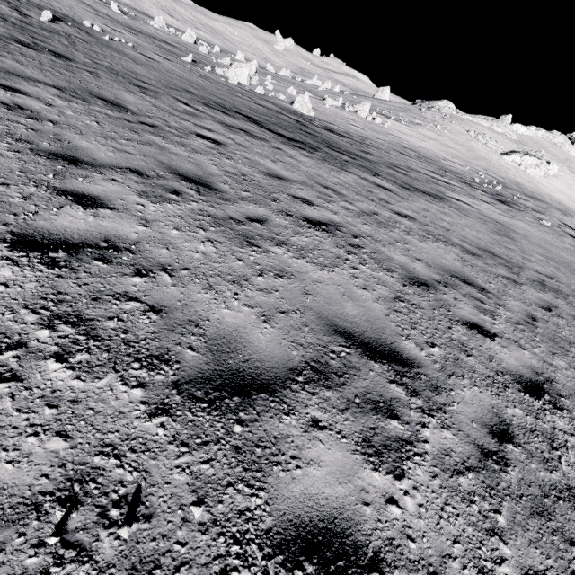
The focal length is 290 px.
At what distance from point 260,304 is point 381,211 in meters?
6.16

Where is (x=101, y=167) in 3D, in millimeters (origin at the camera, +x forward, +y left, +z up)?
(4195, 2720, 1750)

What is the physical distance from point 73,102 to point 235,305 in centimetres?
625

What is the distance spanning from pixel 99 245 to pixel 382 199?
27.4 feet

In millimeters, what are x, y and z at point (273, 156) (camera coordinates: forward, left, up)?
(8398, 407, 3819)

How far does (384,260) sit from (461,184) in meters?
21.1

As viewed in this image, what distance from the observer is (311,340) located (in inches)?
117

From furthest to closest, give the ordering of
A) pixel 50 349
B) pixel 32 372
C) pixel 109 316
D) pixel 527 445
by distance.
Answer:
pixel 527 445, pixel 109 316, pixel 50 349, pixel 32 372

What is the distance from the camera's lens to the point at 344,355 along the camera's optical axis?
2963 millimetres

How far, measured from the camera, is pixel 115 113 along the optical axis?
6305 mm

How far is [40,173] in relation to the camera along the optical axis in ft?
11.6

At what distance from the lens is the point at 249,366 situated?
2438 mm

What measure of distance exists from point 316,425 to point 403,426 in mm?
863

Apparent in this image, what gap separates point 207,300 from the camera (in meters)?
2.86

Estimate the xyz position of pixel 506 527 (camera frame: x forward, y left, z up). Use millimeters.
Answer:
(2146, -1633, -1794)

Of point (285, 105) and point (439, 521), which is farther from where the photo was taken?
point (285, 105)

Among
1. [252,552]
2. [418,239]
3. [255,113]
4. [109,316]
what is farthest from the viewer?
[255,113]

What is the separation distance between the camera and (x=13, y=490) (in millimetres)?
1394

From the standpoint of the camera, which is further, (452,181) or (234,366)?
(452,181)

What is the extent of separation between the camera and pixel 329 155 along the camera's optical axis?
12.0 meters

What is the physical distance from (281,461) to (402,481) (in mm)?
949

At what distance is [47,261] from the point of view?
252 cm

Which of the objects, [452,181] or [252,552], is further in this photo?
[452,181]
